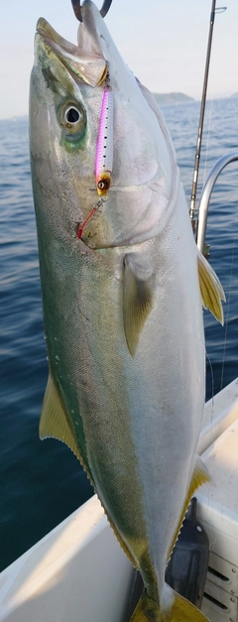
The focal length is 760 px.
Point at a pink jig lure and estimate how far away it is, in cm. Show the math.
Location: (103, 157)
Endpoints: (79, 238), (111, 91)
Apparent size = √((111 - 79)² + (238 - 91)²) = 150 px
Real size ≈ 16.5 cm
Depth = focal length × real size / apparent size = 760 × 16.5 / 150 = 83.6 cm
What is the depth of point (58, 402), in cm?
94.5
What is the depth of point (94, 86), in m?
0.842
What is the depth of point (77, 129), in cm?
84.1
